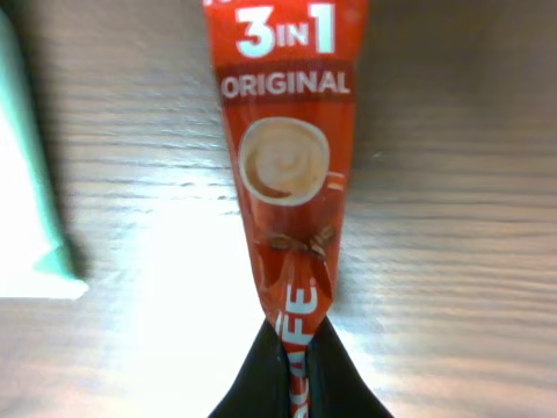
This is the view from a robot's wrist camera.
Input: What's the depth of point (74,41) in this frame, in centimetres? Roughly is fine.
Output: 11
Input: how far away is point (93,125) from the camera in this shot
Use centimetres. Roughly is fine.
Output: 12
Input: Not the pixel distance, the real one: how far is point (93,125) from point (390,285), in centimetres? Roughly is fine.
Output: 11
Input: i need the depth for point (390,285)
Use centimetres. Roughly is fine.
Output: 13
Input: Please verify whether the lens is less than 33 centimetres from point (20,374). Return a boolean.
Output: True
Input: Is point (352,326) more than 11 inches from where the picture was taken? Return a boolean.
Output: False
